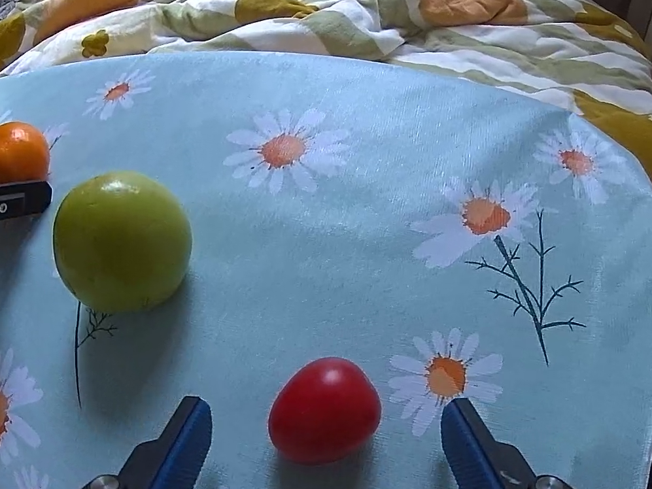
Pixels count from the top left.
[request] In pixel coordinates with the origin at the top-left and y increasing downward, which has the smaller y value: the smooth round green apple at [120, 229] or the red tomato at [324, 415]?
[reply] the smooth round green apple
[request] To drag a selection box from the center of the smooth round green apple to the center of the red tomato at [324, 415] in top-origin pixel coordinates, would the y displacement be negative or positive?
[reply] positive
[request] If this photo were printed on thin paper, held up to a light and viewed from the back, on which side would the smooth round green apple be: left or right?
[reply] right
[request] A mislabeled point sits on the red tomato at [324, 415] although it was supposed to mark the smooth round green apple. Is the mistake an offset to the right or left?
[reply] right
